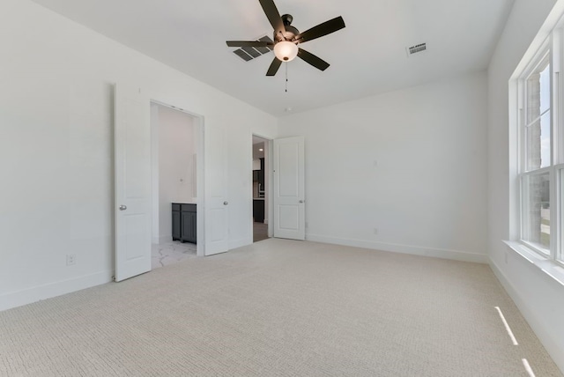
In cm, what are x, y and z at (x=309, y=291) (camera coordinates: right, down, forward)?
(31, 116, 269)

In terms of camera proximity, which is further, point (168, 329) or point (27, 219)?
point (27, 219)

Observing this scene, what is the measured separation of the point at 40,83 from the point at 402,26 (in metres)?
4.00

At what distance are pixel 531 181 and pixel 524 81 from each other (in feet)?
3.57

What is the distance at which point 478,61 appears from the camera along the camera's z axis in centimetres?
349

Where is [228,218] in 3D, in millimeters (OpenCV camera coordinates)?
(-1063, 606, 4773)

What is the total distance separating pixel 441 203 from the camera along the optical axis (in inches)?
162

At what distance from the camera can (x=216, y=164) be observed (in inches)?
176

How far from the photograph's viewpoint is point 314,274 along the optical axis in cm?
327

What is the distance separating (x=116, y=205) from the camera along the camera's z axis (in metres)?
2.97

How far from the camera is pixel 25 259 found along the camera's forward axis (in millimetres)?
2406

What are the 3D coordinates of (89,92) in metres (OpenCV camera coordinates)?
(-2.32, -1.16, 2.88)

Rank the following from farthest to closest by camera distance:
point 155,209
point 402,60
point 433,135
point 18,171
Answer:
point 155,209, point 433,135, point 402,60, point 18,171

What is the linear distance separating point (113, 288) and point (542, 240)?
4.46 meters

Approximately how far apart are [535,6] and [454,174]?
2572 mm

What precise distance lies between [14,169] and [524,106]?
5.28 meters

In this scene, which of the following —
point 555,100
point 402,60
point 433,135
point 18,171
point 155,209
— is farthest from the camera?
point 155,209

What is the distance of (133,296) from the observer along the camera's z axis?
2.56 metres

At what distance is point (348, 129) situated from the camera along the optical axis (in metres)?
5.09

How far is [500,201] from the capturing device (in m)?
3.02

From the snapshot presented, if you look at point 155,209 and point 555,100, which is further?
point 155,209

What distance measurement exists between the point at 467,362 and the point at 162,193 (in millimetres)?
5706

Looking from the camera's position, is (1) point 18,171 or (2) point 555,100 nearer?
(2) point 555,100
